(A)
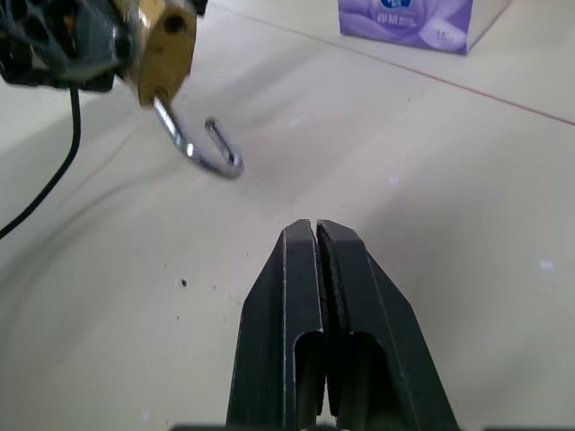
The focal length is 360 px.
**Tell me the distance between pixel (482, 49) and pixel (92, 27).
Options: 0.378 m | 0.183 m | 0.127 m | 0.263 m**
0.263 m

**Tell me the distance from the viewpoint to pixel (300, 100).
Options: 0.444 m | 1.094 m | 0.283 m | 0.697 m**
0.283 m

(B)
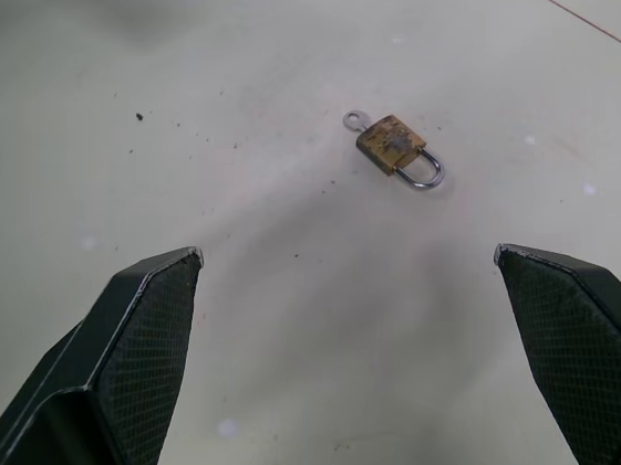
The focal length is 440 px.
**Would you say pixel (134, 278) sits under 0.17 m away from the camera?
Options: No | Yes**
Yes

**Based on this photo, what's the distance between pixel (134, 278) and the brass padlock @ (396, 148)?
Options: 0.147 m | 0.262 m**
0.147 m

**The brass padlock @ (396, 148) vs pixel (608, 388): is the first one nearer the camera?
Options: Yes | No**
No

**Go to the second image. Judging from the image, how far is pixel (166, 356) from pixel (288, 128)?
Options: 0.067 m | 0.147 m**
0.147 m

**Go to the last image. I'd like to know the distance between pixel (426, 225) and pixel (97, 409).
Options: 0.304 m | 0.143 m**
0.143 m

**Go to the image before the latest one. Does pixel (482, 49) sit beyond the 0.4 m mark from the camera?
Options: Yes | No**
No

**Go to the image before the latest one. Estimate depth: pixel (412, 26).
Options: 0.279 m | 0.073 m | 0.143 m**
0.279 m

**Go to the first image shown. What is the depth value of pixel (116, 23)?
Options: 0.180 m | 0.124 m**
0.124 m

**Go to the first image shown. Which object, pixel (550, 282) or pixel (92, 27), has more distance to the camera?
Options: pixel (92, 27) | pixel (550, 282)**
pixel (550, 282)

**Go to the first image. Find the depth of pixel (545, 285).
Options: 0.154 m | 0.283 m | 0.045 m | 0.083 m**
0.154 m

